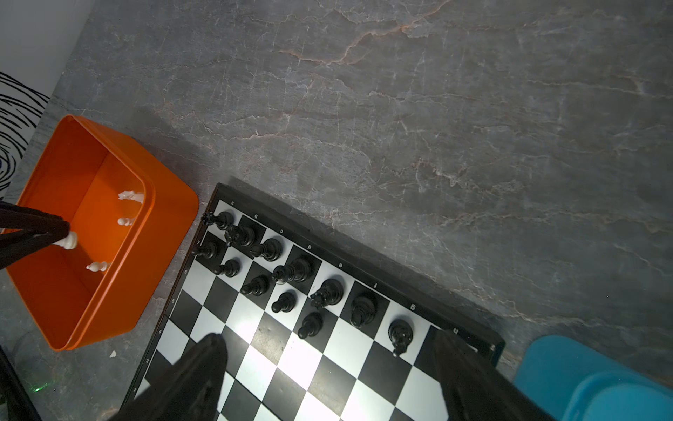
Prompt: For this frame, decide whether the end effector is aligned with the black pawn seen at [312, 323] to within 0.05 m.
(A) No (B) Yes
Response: (A) No

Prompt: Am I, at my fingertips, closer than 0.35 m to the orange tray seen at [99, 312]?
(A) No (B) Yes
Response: (B) Yes

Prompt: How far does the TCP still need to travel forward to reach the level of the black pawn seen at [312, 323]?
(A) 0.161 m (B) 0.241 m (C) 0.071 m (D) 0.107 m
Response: (C) 0.071 m

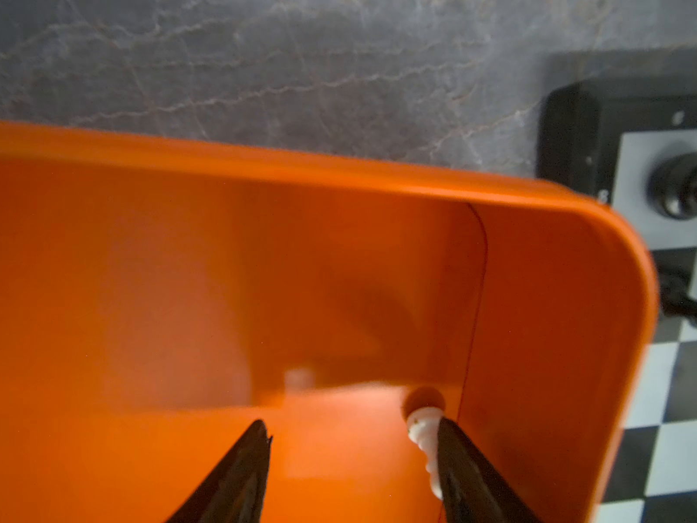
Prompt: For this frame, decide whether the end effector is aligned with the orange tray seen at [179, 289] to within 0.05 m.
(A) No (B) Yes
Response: (A) No

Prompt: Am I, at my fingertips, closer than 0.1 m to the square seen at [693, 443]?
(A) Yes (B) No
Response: (B) No

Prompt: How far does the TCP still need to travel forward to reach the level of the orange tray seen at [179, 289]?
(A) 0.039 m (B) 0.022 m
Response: (B) 0.022 m

